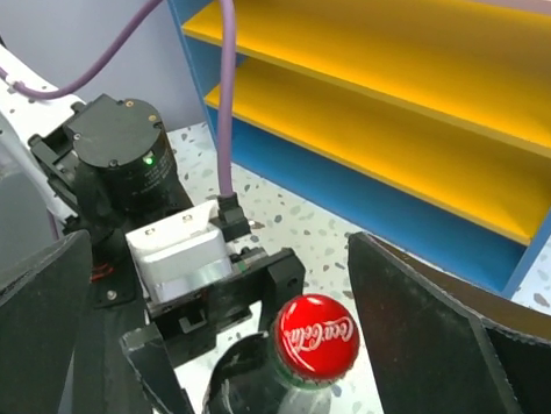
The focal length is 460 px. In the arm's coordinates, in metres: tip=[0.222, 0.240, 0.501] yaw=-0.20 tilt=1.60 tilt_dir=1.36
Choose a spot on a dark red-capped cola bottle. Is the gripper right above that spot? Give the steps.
Dark red-capped cola bottle: pixel (266, 400)
Spot straight below the gripper: (255, 339)
Gap right in the picture ≈ 0.003 m
Gap up in the picture ≈ -0.027 m
Picture right, in the arm's axes = (cos(yaw), sin(yaw)) = (cos(-0.20), sin(-0.20)) = (0.980, -0.199)
Picture up, in the arm's axes = (-sin(yaw), cos(yaw)) = (0.199, 0.980)
Move = gap right × picture right + gap up × picture up = 0.003 × (0.980, -0.199) + (-0.027) × (0.199, 0.980) = (-0.002, -0.027) m
Goal = tip + move = (0.222, 0.240) + (-0.002, -0.027) = (0.220, 0.213) m
Length of the move = √((-0.002)² + (-0.027)²) = 0.027 m
Lined up (within 0.02 m)? 0.027 ≥ 0.02, so no
